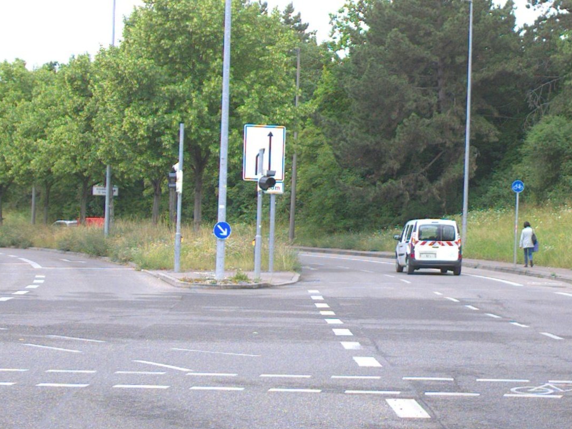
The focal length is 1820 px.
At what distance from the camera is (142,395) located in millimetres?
15623

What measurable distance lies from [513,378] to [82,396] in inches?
191

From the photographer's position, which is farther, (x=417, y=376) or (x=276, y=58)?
(x=276, y=58)

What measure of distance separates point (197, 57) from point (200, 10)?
1638mm

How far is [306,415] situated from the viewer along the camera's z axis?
14.2m

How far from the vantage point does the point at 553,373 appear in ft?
61.9

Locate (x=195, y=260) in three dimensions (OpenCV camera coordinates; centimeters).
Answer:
(-260, 130, 5238)

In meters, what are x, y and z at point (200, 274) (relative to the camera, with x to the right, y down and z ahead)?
(-2.18, 1.51, 46.29)

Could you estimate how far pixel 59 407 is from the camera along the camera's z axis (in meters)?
14.4

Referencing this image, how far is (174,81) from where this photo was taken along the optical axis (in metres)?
62.0

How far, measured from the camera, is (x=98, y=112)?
3038 inches

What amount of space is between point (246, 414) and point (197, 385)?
269 cm

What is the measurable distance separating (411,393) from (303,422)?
2875mm

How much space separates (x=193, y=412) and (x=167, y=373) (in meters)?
3.88

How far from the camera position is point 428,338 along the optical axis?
25.1 m

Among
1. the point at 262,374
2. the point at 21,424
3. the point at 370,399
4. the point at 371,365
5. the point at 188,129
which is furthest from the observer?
the point at 188,129

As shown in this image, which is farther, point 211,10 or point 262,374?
point 211,10

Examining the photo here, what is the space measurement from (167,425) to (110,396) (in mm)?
2340

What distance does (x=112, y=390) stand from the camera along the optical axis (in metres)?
16.1

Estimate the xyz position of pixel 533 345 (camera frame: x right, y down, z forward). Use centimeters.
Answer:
(326, 170, 2393)

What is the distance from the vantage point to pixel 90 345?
22243mm

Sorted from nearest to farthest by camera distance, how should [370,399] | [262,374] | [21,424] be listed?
[21,424], [370,399], [262,374]

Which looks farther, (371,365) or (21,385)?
(371,365)
